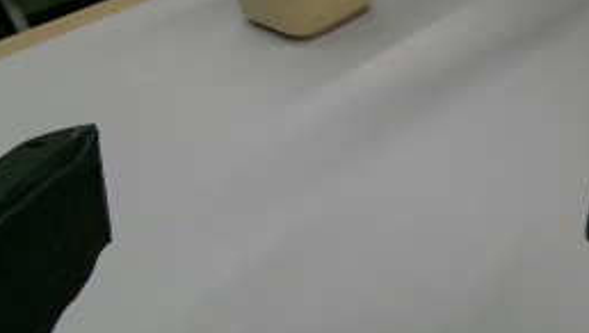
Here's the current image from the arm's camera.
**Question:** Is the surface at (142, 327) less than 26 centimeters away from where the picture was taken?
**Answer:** Yes.

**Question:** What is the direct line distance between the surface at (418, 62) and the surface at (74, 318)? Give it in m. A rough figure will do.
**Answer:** Approx. 0.23 meters.

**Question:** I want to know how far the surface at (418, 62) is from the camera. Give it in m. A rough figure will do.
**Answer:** Approx. 0.31 meters.

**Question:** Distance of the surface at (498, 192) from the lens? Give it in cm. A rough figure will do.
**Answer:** Approx. 22 centimeters.

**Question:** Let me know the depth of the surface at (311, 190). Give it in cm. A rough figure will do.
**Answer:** Approx. 24 centimeters.

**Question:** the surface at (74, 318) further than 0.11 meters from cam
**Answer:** Yes.

